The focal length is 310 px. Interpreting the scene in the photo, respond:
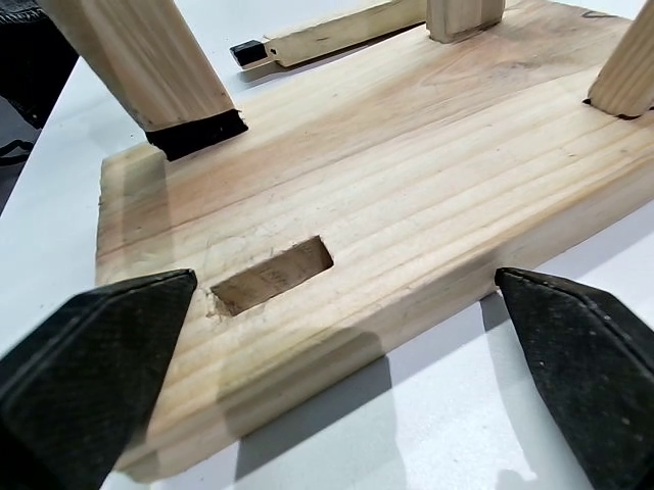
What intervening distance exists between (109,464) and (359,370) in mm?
68

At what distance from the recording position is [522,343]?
0.08 m

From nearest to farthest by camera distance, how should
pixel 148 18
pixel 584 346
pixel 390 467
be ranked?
pixel 584 346 < pixel 390 467 < pixel 148 18

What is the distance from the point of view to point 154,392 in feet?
0.24

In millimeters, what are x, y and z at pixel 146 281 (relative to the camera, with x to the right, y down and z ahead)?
(-46, 5, 77)

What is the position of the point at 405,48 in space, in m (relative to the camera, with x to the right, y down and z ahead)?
(0.041, -0.120, 0.177)

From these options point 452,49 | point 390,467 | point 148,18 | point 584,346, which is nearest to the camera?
point 584,346

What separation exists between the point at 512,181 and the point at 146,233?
0.406 feet

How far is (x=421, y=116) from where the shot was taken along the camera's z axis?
12.6 cm

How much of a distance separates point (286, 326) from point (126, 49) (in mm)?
128

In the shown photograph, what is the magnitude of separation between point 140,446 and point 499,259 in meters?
0.10

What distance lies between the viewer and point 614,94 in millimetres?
112

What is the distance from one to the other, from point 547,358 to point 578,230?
0.188ft

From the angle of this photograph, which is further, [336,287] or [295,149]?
[295,149]

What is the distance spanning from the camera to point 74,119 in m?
0.29

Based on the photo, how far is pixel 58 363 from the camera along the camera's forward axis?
0.05m

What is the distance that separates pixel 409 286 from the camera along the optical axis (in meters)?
0.09

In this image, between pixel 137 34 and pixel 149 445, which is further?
pixel 137 34

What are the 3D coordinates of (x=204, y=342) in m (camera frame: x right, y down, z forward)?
(-0.033, 0.021, 0.080)

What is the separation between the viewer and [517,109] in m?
0.12

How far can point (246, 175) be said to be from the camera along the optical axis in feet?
0.40

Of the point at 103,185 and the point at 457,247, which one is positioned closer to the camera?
the point at 457,247

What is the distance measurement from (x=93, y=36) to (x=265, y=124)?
0.07 metres
